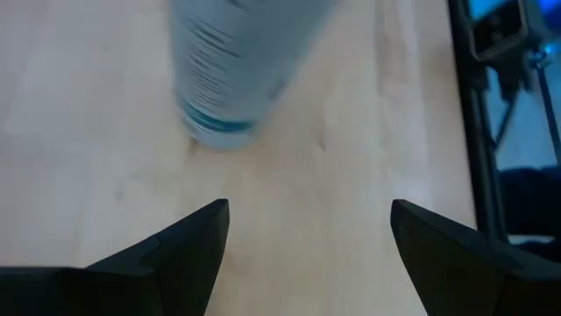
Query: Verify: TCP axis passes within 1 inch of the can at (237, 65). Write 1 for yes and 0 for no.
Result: 0
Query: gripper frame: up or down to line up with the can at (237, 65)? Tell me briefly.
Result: The gripper should go up.
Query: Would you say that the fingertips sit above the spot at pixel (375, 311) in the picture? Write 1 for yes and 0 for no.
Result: 1.
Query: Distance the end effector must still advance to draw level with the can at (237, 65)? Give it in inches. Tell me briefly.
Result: About 0.4 inches, forward only.
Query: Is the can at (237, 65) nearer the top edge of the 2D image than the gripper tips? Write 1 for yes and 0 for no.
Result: 1.
